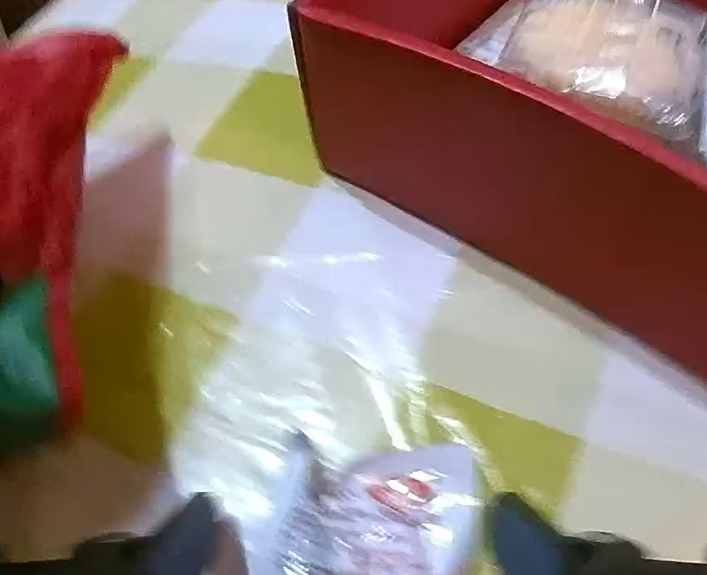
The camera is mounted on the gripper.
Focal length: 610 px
Which is more close to camera, the spot at (x=610, y=78) or the spot at (x=284, y=286)? -> spot at (x=610, y=78)
I need to know which of the red box seen at (x=591, y=204) and the spot at (x=255, y=196) is farther from the camera. -> spot at (x=255, y=196)
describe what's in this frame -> A clear plastic wrapper with a printed end lies on a checked tablecloth between dark gripper fingers, with a red box holding a wrapped pale round item at the upper right and a red and green fabric item at the left.
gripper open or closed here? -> It's open, with its two dark fingertips apart and a wrapper between them.
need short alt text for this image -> Plastic wrapper at a gripper's fingertips on a checked tablecloth, beside a red box.
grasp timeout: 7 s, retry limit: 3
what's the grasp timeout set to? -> The grasp timeout is 7 s.
Depth estimate for the spot at (x=673, y=398), please. Give it in metres. Leave out the unit. -> 0.161
Order the spot at (x=685, y=217) and the spot at (x=230, y=205) by distance to the camera: which is closest? -> spot at (x=685, y=217)
